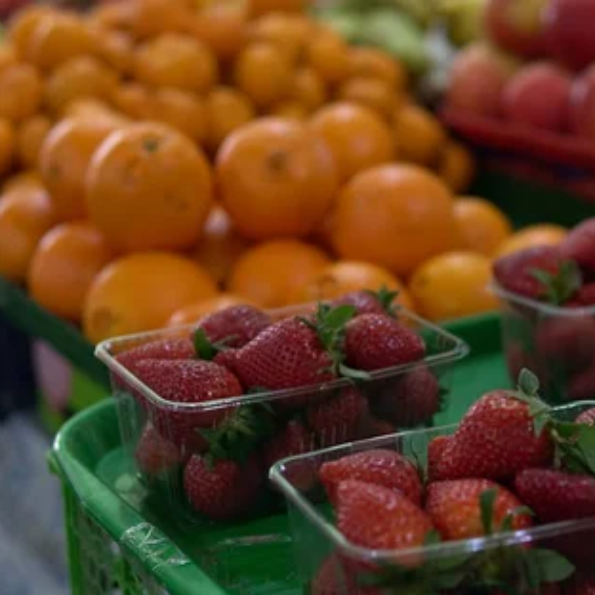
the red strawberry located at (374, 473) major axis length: 1.5 in
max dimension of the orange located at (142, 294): 3.0 in
